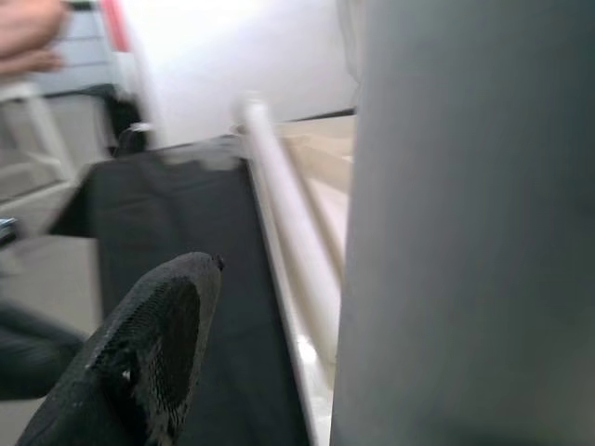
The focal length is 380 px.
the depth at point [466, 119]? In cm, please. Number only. 6.5
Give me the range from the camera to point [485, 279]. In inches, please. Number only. 2.8
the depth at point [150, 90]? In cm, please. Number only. 97.3
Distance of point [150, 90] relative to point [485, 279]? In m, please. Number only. 1.052
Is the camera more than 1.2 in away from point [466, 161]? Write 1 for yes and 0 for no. 1
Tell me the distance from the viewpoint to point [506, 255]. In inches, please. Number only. 2.6
